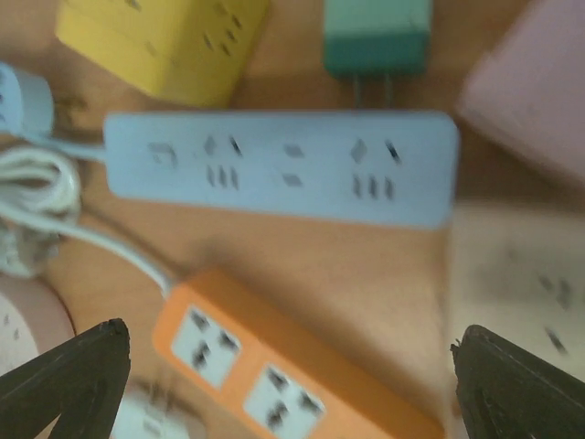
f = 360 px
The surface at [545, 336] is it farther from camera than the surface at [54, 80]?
nope
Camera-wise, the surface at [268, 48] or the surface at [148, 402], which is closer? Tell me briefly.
the surface at [268, 48]
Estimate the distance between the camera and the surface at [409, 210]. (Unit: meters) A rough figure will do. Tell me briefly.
Somewhere near 0.14 metres.
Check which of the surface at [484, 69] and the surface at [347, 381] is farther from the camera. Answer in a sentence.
The surface at [347, 381] sits farther back.
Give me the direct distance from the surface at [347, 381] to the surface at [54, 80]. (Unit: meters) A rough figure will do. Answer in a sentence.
I get 0.26 metres.
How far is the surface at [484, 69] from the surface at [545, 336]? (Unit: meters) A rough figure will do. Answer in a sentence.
My estimate is 0.08 metres.
